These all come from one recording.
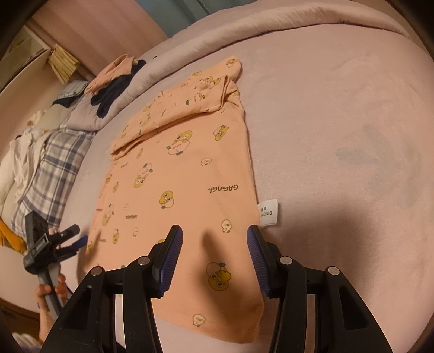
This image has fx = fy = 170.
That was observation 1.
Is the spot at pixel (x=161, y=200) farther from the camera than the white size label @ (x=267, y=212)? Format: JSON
{"value": true}

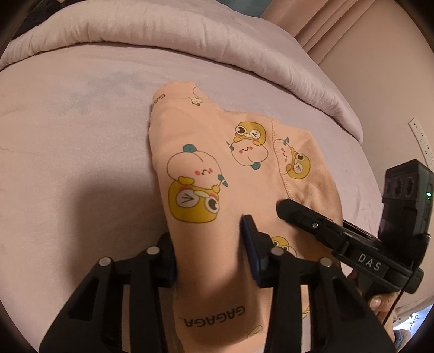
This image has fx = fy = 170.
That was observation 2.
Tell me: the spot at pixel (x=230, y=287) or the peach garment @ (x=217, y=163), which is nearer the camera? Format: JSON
{"value": "spot at pixel (x=230, y=287)"}

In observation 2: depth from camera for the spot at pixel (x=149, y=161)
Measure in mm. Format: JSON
{"value_mm": 117}

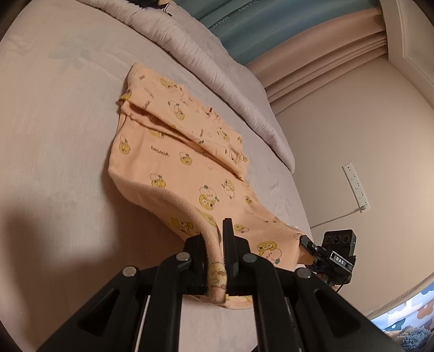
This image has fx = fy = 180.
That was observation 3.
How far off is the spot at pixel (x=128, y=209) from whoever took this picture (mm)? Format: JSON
{"value_mm": 166}

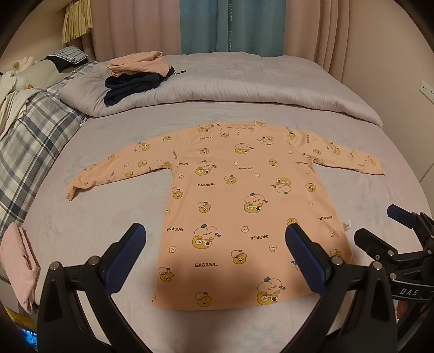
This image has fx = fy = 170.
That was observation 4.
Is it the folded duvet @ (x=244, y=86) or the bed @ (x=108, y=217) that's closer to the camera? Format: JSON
{"value": "bed"}

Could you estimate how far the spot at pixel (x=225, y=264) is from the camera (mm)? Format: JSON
{"value_mm": 238}

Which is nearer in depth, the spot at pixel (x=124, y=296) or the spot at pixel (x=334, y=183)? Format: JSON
{"value": "spot at pixel (x=124, y=296)"}

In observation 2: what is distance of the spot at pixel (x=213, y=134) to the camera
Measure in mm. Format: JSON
{"value_mm": 135}

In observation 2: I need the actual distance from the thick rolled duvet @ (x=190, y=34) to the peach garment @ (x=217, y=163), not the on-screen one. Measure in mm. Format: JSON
{"value_mm": 207}

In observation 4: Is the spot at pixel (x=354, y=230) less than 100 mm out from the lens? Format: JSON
{"value": false}

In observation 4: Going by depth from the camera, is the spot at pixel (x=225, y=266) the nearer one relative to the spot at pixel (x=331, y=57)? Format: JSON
{"value": true}

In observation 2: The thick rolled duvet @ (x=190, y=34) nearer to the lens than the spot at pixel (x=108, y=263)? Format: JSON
{"value": false}

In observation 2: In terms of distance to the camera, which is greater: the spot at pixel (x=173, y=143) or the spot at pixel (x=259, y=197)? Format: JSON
{"value": "spot at pixel (x=259, y=197)"}

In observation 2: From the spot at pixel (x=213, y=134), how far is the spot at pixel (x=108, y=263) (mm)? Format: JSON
{"value_mm": 119}

